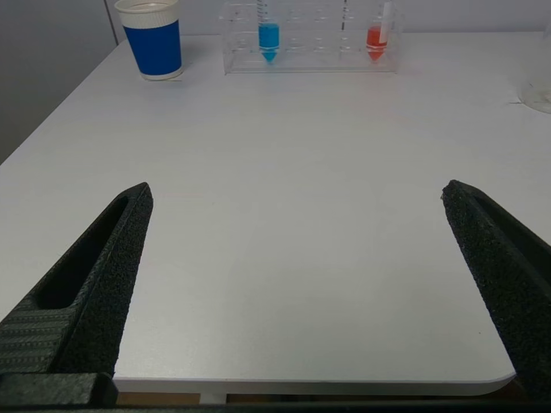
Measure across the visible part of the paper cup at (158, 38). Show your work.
Physical span ≈ 6.4 cm
Edges: (128, 40), (179, 37)
Span in the image = √((179 - 128)² + (40 - 37)²) = 51 px
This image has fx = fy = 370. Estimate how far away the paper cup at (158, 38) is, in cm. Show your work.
Depth = focal length × physical span / span in the image = 370 × 6.4 / 51 = 46.4 cm
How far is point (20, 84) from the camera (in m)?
0.753
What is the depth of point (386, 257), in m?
0.265
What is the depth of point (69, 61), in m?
0.711
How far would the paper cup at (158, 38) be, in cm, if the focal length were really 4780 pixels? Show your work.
Depth = focal length × physical span / span in the image = 4780 × 6.4 / 51 = 599.8 cm
